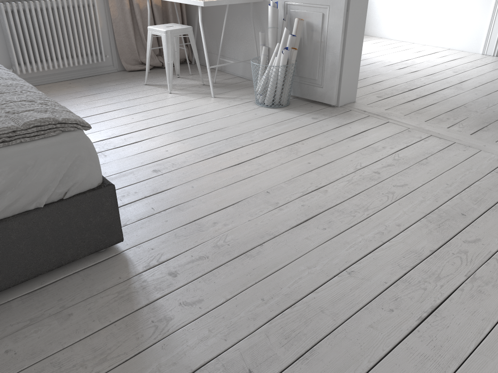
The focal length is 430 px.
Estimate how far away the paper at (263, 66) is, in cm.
359.1
